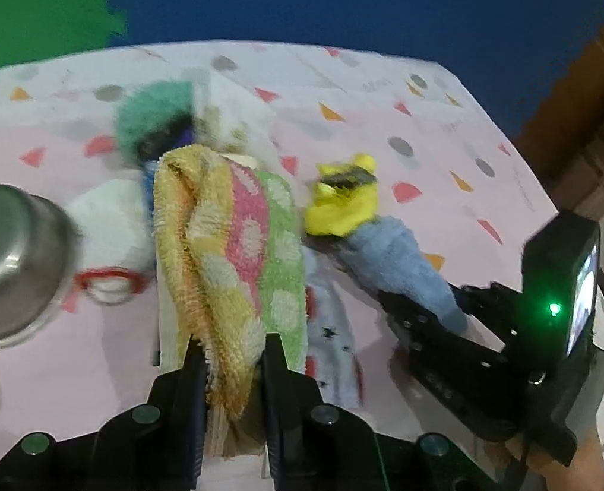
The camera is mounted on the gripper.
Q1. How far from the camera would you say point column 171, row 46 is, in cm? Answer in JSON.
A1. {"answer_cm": 38.1}

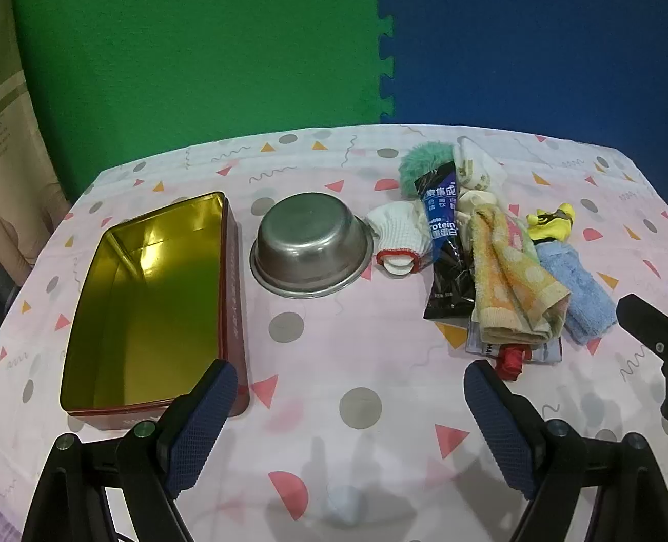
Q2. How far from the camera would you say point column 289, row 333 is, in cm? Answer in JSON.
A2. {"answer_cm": 26.8}

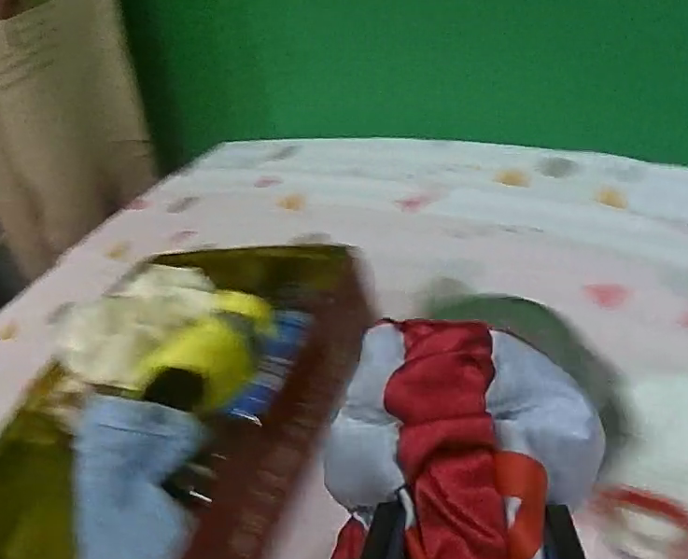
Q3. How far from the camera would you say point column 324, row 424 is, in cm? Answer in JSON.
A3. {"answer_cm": 27.8}

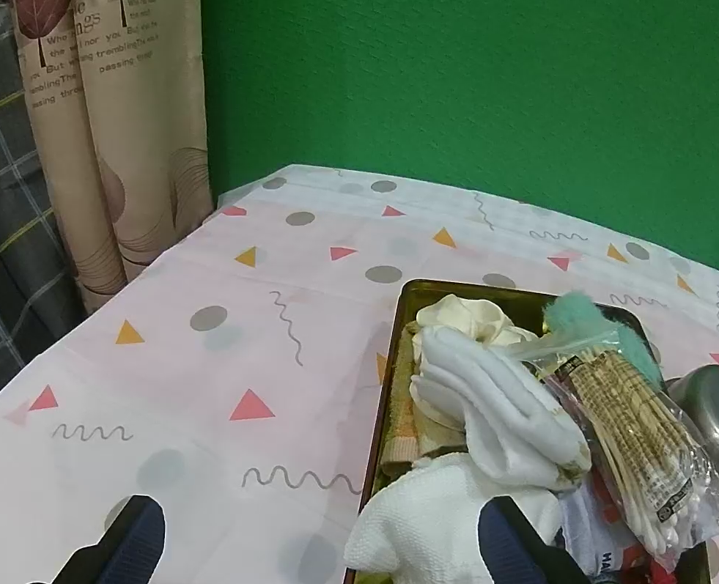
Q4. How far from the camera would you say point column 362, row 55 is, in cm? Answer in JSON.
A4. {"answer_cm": 52.1}

